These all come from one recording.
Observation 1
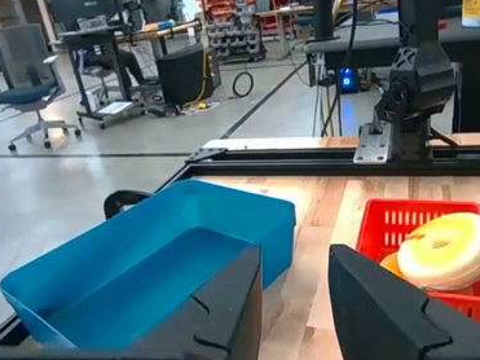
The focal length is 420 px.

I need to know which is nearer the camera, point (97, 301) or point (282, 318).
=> Point (282, 318)
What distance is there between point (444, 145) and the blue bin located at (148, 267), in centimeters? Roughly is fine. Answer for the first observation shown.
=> 48 centimeters
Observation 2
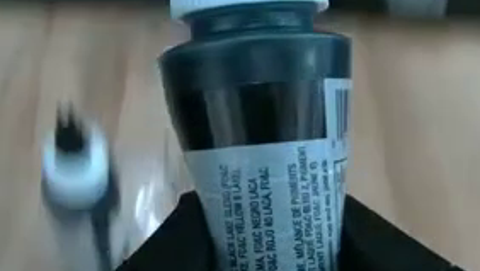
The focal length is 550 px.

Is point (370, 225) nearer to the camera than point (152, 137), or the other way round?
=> Point (370, 225)
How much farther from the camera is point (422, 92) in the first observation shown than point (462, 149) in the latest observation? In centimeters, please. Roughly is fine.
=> 16 centimeters
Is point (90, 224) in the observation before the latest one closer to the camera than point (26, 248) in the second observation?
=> No
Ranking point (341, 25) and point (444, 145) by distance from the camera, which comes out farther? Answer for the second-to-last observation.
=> Point (341, 25)
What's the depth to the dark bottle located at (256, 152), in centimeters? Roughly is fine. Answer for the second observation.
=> 8 centimeters
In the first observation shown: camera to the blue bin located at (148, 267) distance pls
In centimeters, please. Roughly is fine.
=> 51 centimeters
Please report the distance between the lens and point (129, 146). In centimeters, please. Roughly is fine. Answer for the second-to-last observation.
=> 377 centimeters
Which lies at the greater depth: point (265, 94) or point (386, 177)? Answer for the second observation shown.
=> Point (386, 177)
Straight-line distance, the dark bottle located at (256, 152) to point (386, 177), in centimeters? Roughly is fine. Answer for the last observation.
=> 29 centimeters
